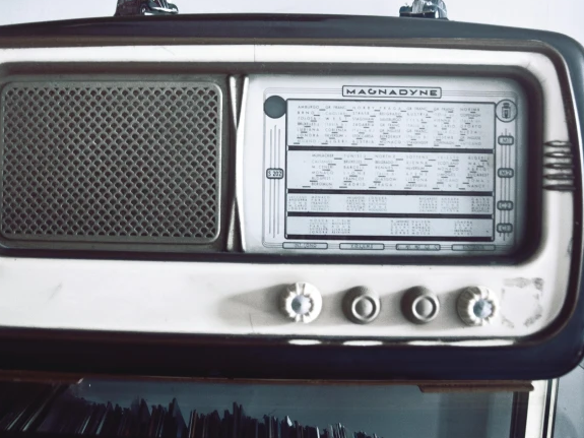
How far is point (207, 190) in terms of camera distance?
0.48 m

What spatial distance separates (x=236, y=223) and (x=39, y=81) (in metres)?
0.23

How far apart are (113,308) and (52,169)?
0.47 ft

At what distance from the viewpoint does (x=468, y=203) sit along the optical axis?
0.50m

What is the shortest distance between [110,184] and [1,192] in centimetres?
10

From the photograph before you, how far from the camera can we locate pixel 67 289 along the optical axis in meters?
0.46

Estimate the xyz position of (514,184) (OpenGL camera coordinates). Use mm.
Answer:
(208, 33, -501)

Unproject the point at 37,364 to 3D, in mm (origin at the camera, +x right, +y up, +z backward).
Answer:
(-239, -136, -464)

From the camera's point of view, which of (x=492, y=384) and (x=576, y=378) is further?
(x=576, y=378)

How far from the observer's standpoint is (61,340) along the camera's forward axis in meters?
0.46

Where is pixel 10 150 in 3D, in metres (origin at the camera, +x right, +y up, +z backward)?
(-0.27, 0.06, -0.47)

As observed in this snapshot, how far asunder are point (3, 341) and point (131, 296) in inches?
5.0

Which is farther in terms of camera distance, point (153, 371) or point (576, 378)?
point (576, 378)

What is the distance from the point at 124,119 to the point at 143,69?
50 mm

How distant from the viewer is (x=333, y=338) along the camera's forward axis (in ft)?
1.56

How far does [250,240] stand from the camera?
49 cm

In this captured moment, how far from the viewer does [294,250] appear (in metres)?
0.49

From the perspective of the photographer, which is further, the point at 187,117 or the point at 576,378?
the point at 576,378

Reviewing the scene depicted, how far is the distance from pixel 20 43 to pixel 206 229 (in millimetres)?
245

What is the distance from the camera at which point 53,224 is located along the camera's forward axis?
470 mm

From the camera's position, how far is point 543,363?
491 millimetres
